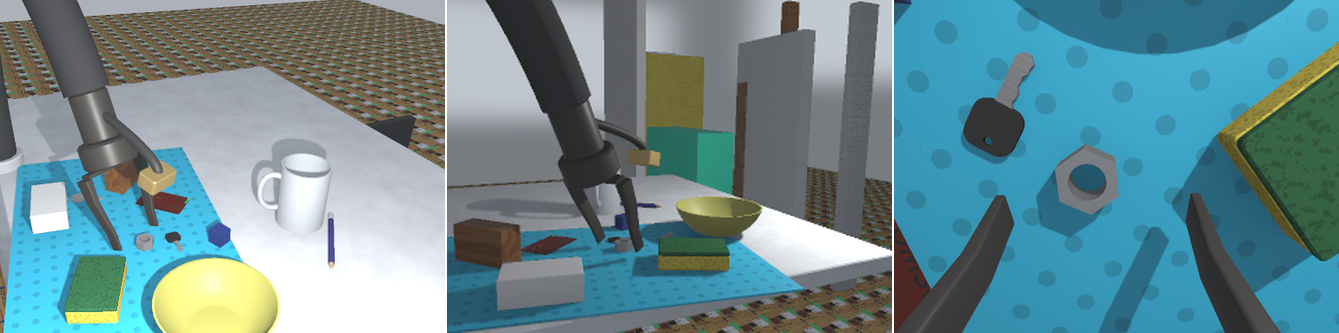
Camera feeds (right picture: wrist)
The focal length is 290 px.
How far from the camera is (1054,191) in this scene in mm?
137

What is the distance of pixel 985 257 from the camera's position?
10.2cm

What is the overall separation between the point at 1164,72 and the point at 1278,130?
52 millimetres

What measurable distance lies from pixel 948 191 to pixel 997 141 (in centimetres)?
3.6

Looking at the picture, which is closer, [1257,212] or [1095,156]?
[1095,156]

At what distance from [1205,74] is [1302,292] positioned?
12.8 centimetres

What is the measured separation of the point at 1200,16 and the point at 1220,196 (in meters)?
0.082

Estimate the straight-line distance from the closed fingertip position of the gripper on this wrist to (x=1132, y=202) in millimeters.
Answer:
21

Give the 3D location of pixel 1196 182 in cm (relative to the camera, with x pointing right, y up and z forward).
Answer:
(3.8, -0.8, 13.8)

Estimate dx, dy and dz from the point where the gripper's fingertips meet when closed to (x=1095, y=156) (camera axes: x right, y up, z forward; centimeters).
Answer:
(-0.1, 2.3, -0.6)

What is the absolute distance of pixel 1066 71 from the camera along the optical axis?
0.124 m

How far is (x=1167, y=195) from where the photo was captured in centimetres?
13.9

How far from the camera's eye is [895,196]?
5.31 inches

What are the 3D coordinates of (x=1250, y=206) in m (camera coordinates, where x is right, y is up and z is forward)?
(0.066, -0.020, 0.142)

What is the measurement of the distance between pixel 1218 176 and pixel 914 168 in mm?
142

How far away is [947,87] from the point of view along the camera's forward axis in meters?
0.124

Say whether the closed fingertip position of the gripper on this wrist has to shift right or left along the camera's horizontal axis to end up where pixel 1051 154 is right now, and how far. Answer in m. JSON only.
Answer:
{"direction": "left", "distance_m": 0.022}

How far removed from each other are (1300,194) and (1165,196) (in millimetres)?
55

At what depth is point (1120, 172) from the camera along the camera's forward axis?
0.444ft

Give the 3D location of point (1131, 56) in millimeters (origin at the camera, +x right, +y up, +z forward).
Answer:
(6, 47, 124)

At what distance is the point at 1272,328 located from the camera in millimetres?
75

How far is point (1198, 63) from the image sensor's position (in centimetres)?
12.5

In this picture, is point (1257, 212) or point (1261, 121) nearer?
point (1261, 121)
